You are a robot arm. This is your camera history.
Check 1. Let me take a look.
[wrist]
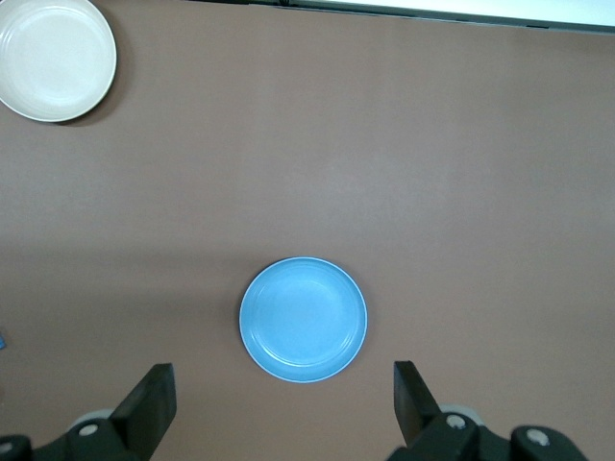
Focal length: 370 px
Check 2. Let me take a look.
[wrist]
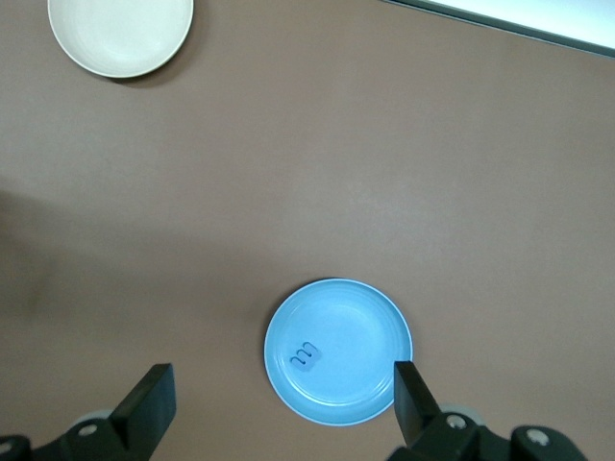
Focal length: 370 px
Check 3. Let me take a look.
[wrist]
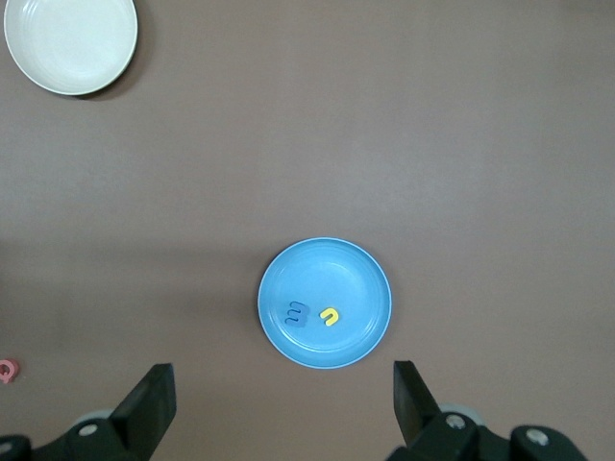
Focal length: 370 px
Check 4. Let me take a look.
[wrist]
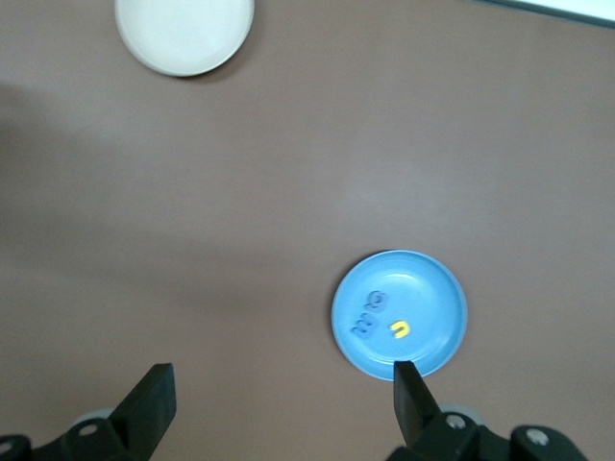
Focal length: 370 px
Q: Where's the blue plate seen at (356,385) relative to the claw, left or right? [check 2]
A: right
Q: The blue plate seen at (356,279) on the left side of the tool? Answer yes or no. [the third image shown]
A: No.
